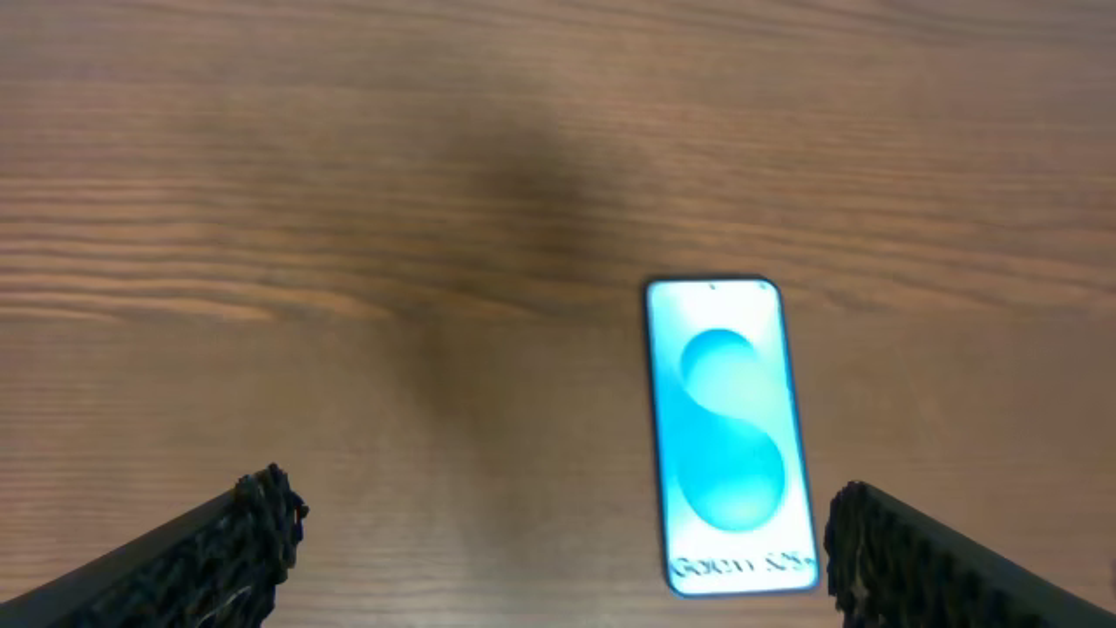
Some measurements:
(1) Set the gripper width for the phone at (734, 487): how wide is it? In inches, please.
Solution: ~2.9in.
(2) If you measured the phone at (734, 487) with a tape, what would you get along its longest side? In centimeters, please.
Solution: ~15.5cm.
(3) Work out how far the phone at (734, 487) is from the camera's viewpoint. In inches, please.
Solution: ~10.9in.
